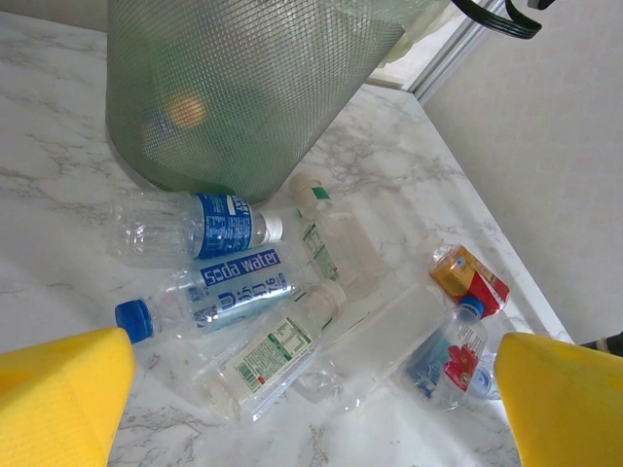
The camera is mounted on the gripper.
<question>In which lateral direction, left or right, does the white-labelled bottle located at (341, 250) sit relative to the gripper?</question>
<answer>right</answer>
<question>How far away does the white label located at (288, 340) sit from the point where this was shot, in centimetres?</question>
<answer>31.6</answer>
<question>Could you estimate how far the white-labelled bottle located at (341, 250) is from the camera, in centimetres?</question>
<answer>41.3</answer>
<question>In the direction the gripper is pointing, how far off is the blue cap located at (132, 316), in centimetres?</question>
<answer>14.5</answer>
<question>In the left-right direction, how far is the blue cap located at (132, 316) from the fingers, in centimetres? Use signs: + is right.</question>
<answer>-13.7</answer>
